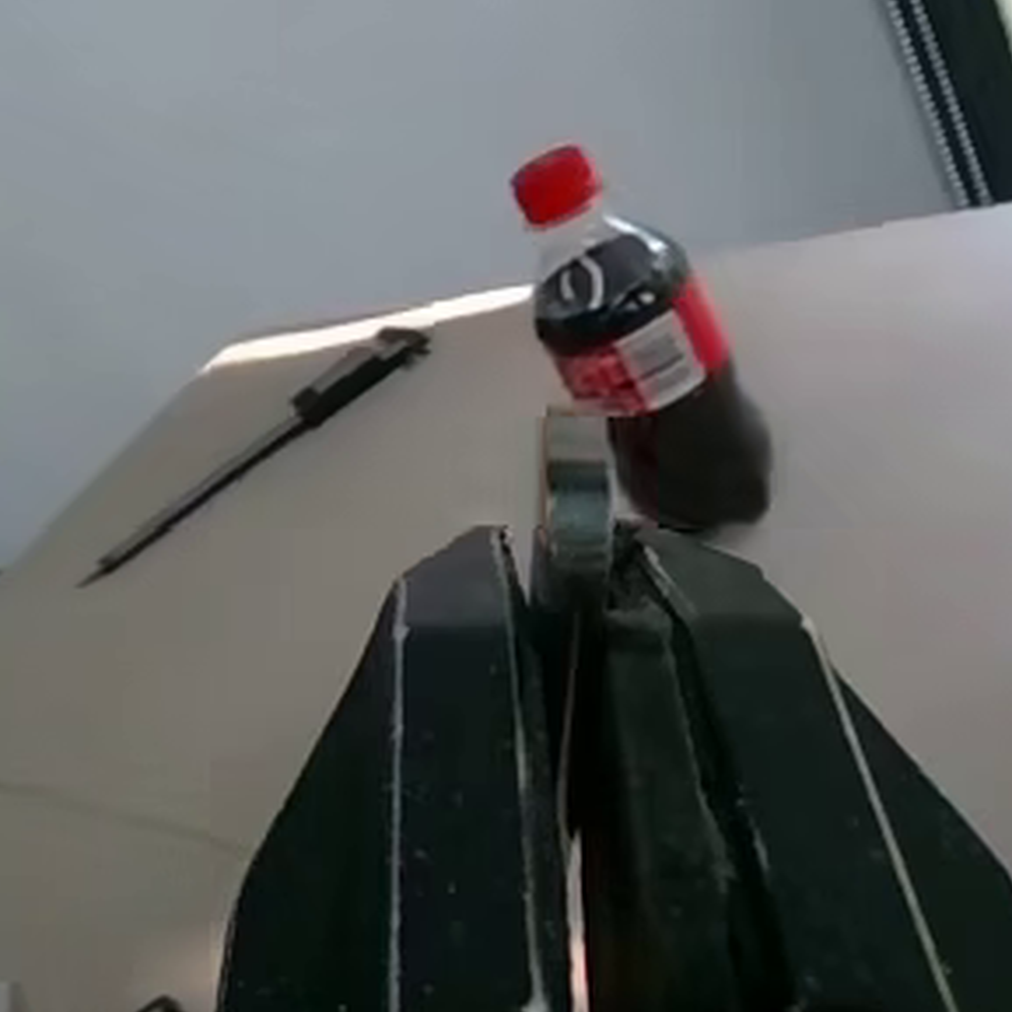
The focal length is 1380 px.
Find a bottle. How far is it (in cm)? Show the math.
Position in the image: (625, 316)
Edge pixels: (541, 155), (726, 525)
Size in the image = √((726 − 541)² + (525 − 155)²) = 414 px
Actual size ≈ 14.2 cm
Distance = focal length × actual size ÷ size in the image = 1380 × 14.2 ÷ 414 = 47.3 cm
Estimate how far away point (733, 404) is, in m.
0.467
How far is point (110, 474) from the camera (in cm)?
86.6
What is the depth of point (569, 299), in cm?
45.6
